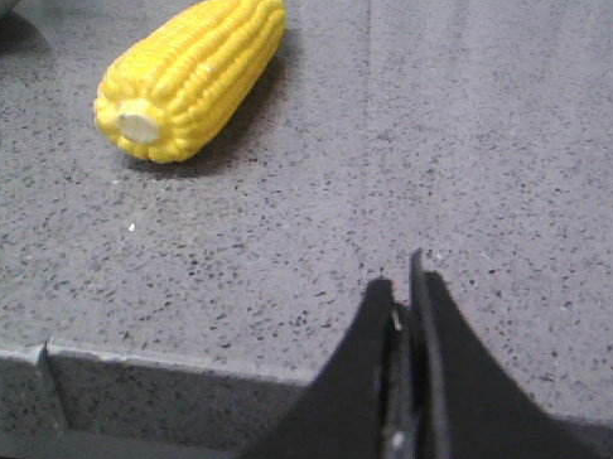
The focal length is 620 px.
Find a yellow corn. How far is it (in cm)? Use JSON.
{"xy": [173, 90], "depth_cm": 25.5}
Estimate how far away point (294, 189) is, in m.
0.264
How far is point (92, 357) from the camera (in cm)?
18.6
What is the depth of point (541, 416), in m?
0.071
